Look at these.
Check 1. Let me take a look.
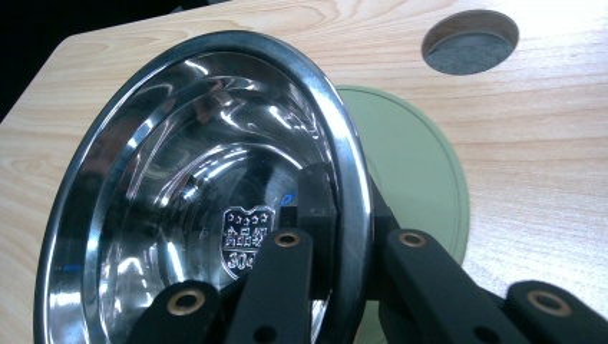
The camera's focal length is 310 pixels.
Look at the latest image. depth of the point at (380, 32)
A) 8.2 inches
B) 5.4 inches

A

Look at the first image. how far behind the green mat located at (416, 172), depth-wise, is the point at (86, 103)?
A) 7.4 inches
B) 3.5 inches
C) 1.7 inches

A

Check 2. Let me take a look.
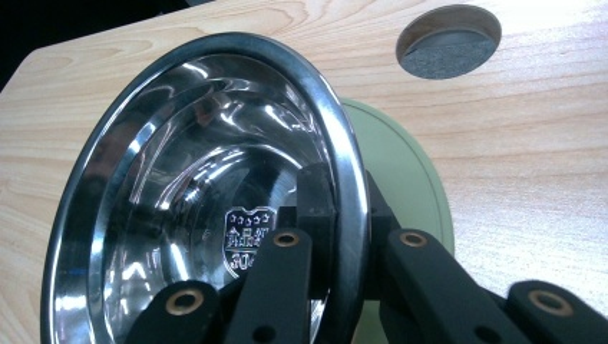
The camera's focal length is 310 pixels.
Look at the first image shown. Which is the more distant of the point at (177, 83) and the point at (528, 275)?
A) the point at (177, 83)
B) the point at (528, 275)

A

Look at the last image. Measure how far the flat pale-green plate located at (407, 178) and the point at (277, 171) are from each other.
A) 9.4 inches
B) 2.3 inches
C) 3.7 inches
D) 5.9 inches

B

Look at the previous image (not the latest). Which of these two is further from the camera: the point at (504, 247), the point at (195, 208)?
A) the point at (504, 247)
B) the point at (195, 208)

B

